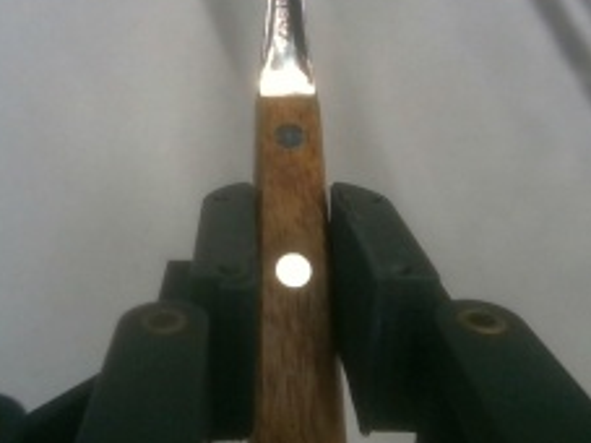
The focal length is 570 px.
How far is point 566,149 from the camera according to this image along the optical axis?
15.9 cm

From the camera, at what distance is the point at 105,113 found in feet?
0.48

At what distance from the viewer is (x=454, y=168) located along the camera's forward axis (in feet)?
0.51

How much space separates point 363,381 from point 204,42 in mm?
110

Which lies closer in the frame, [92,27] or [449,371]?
[449,371]

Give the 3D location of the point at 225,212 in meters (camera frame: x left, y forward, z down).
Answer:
(0.011, 0.088, -0.001)

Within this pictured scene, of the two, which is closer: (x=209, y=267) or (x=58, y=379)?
(x=209, y=267)

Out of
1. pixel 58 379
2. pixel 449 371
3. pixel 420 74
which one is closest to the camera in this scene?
pixel 449 371

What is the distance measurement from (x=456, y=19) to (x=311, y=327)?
4.60 inches

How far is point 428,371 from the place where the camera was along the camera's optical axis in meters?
0.07

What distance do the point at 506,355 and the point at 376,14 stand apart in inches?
4.71

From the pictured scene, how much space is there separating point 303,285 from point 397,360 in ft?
0.06

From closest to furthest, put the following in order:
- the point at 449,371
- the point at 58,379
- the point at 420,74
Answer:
the point at 449,371 → the point at 58,379 → the point at 420,74

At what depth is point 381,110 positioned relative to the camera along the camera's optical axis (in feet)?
0.51

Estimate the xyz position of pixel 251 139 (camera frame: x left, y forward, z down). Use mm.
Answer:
(12, 151, -22)

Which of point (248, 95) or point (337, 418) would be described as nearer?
point (337, 418)

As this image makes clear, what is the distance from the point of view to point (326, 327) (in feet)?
0.27

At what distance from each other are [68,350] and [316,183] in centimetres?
8.6

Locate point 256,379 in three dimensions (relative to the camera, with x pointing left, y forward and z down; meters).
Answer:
(0.005, 0.076, 0.021)

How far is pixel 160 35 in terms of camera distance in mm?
152

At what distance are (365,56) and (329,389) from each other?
0.349 ft

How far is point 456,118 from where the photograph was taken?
0.16 meters

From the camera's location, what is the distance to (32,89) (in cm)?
14.6
